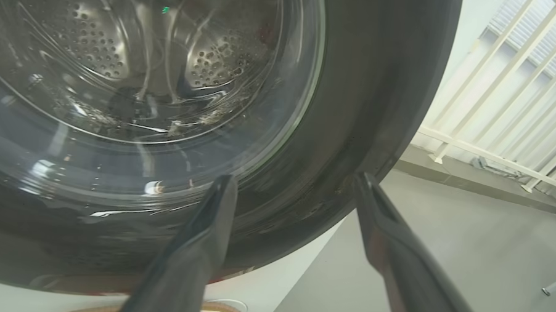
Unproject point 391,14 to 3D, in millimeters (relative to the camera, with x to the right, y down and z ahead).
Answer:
(80, -100, 201)

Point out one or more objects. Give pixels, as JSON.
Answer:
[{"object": "perforated steel drum", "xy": [97, 43]}]

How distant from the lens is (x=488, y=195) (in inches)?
68.69

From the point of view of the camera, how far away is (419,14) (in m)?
0.196

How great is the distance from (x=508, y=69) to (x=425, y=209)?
0.774 metres

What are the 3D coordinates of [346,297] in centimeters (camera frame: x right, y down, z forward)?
(17.3, 35.8, 77.6)

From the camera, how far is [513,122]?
1.564 metres

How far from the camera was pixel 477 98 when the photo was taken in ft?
4.809

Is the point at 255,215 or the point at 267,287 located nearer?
the point at 255,215

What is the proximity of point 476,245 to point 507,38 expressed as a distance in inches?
36.63

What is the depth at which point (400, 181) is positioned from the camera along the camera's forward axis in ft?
4.899

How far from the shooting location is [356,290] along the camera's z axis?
0.810 meters

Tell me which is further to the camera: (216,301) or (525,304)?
(525,304)

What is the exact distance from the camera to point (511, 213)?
1697 mm

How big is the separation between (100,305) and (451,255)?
1.185m

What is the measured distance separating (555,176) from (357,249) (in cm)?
196.2

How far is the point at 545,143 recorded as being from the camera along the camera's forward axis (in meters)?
1.736

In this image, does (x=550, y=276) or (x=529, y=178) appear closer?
(x=550, y=276)
